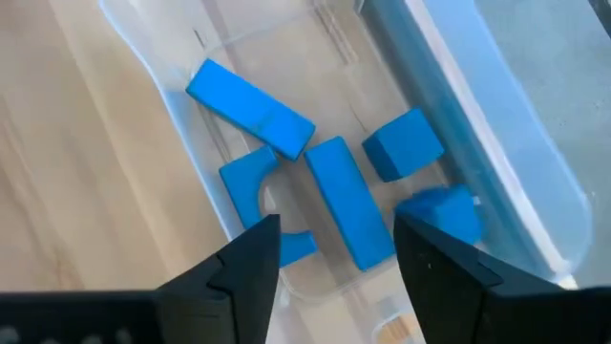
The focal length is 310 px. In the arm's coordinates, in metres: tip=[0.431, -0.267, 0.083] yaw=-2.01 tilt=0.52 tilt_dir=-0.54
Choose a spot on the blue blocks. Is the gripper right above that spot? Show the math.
Blue blocks: pixel (340, 200)
Spot straight below the gripper: (320, 224)
Gap right in the image: about 0.010 m
Gap up in the image: about 0.014 m
Image right, in the arm's axes = (cos(yaw), sin(yaw)) = (cos(-2.01), sin(-2.01)) = (-0.425, -0.905)
Image up, in the arm's axes = (-sin(yaw), cos(yaw)) = (0.905, -0.425)
Move = gap right * image right + gap up * image up = 0.010 * (-0.425, -0.905) + 0.014 * (0.905, -0.425) = (0.008, -0.015) m
Target = tip + move = (0.431, -0.267) + (0.008, -0.015) = (0.439, -0.282) m
Length of the move = sqrt(0.008^2 + (-0.015)^2) = 0.017 m
Lined up (within 0.02 m)? 0.017 < 0.02, so yes
